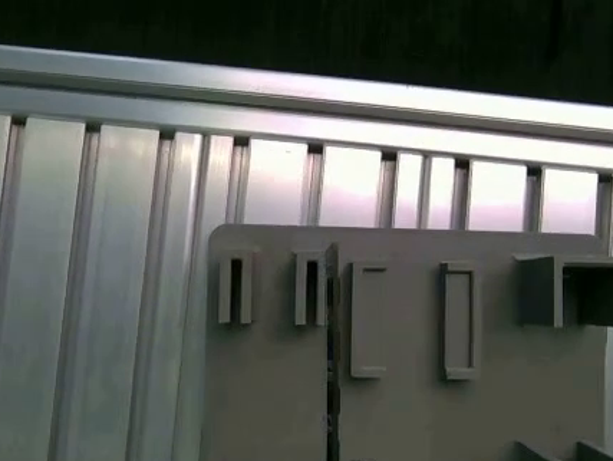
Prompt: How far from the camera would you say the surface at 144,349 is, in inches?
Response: 11.4

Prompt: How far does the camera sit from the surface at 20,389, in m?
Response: 0.283

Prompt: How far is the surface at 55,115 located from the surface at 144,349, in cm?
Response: 13.1

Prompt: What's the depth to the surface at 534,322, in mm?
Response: 273

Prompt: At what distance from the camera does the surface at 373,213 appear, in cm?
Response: 30.1

